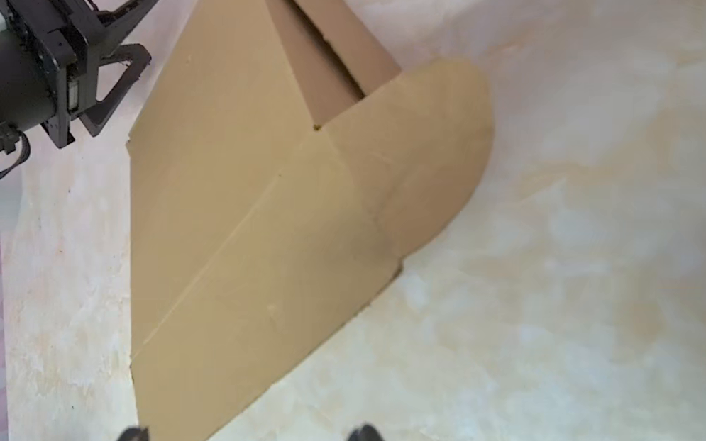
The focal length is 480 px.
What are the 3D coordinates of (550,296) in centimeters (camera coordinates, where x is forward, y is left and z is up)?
(20.3, -7.0, -2.5)

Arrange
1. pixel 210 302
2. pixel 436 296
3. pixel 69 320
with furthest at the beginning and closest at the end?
pixel 69 320, pixel 436 296, pixel 210 302

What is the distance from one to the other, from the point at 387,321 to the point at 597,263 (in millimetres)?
90

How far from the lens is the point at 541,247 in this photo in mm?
204

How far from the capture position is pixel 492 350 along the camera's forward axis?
0.215 metres

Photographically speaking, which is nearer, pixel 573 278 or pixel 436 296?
pixel 573 278

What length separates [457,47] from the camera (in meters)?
0.220

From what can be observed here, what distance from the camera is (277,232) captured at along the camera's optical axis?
5.97 inches

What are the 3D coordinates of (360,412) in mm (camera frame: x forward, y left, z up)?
(252, -1, -89)

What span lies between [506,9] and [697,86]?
0.222 feet

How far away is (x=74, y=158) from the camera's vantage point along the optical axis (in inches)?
18.02

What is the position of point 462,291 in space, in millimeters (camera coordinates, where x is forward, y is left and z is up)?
(222, -43, -27)

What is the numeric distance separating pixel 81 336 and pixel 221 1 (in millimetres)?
371

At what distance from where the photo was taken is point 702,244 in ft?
0.585

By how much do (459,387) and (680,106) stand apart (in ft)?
0.413

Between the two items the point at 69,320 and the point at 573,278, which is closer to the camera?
the point at 573,278

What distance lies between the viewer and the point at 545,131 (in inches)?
7.94

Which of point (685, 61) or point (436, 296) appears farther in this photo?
point (436, 296)

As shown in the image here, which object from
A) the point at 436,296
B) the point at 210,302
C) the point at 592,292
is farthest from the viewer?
the point at 436,296

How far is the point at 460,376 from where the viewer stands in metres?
0.223

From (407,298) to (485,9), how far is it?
0.404 feet

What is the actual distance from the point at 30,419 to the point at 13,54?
480 millimetres

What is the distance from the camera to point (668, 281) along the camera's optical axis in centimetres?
18.3
